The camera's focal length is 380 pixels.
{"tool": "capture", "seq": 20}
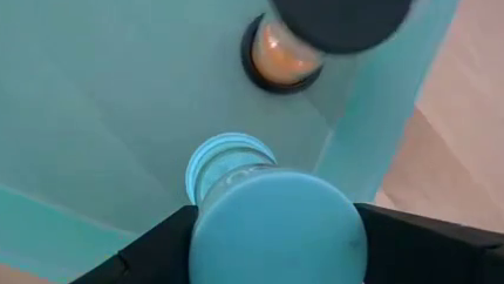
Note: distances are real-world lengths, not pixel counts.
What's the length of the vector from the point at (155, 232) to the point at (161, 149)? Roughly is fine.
~13 centimetres
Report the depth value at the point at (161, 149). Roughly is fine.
~21 centimetres
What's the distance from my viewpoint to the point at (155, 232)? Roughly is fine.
~8 centimetres
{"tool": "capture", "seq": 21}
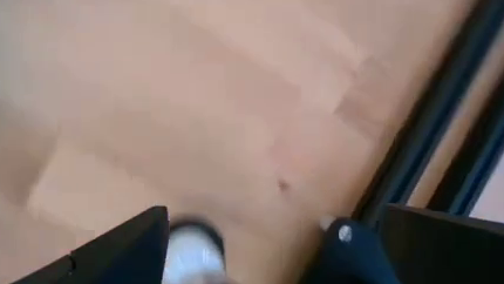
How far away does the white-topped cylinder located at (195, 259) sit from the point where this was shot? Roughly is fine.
~20 centimetres
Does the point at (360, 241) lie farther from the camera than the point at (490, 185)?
nope
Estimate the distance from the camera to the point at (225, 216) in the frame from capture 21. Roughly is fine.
~24 centimetres
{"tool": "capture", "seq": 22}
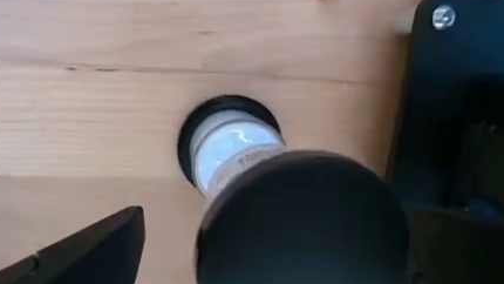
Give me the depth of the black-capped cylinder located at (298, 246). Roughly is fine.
~8 centimetres
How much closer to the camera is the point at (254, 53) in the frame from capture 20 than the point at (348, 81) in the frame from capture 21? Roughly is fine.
5 centimetres
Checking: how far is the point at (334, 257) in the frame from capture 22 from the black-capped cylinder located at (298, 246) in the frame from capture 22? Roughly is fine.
~1 centimetre
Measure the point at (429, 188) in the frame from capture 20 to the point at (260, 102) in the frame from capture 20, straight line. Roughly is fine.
~11 centimetres
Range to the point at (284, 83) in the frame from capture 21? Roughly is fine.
~24 centimetres
